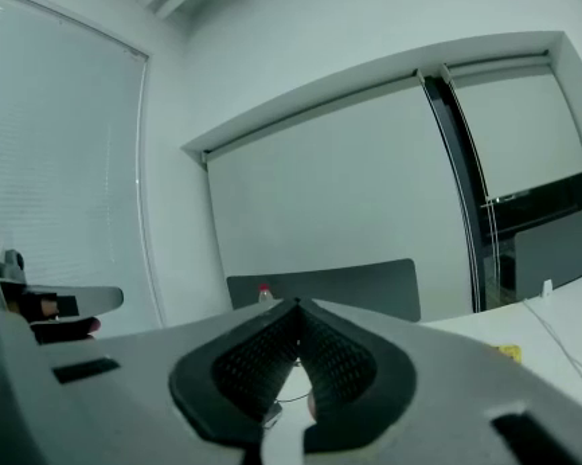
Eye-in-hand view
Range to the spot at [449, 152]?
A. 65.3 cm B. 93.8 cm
A. 65.3 cm
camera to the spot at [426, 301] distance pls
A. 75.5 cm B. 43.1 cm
A. 75.5 cm
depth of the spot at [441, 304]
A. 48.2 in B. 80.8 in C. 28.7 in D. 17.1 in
C. 28.7 in
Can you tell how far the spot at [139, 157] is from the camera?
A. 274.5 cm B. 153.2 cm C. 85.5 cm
C. 85.5 cm
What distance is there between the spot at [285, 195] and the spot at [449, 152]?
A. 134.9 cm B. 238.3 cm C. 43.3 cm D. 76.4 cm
D. 76.4 cm
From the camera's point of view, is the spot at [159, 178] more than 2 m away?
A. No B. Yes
A. No
